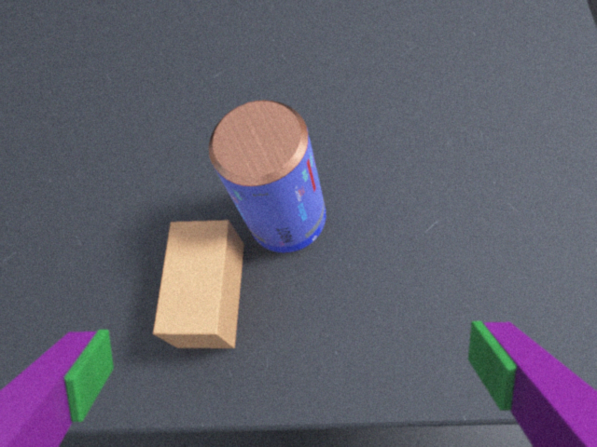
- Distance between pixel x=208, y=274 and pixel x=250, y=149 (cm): 10.3
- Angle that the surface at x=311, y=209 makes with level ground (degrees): 90
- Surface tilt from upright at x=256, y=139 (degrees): 90
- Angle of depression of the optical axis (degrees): 64
